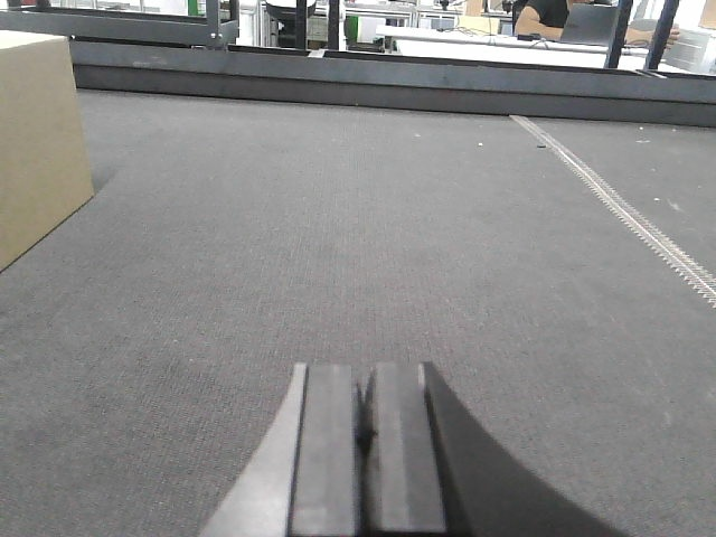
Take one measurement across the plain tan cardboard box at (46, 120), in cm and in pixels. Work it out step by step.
Actual size ≈ 16.1 cm
Edges: (46, 36), (46, 234)
Size in pixels = 234 − 36 = 198 px
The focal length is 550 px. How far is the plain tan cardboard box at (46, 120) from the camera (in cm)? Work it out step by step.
Distance = focal length × actual size / size in pixels = 550 × 16.1 / 198 = 44.7 cm
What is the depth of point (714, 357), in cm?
35.3
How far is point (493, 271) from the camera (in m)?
0.463
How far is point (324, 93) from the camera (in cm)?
96.1
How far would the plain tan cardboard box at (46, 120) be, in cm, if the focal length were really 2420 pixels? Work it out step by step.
Distance = focal length × actual size / size in pixels = 2420 × 16.1 / 198 = 196.8 cm
